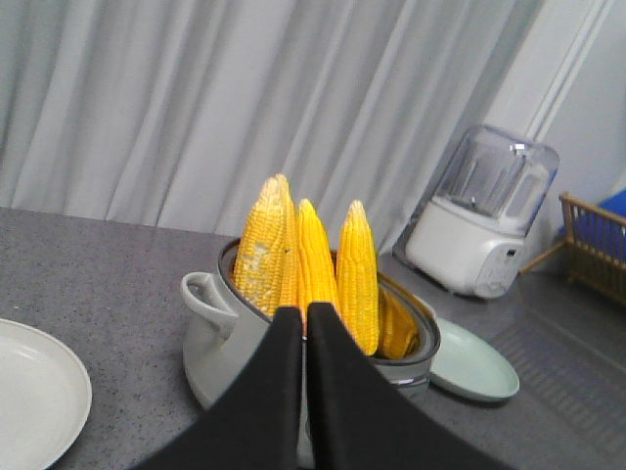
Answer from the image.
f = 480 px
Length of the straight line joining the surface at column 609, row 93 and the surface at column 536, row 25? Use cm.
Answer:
roughly 36.6 cm
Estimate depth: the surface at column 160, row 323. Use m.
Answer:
Its depth is about 0.575 m.
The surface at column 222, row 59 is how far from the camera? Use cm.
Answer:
Approximately 77.0 cm.
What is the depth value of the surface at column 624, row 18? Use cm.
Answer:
It's 120.6 cm away.
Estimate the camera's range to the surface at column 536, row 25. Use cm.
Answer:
Estimated at 110.9 cm.
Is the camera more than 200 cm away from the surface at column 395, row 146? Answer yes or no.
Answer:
no
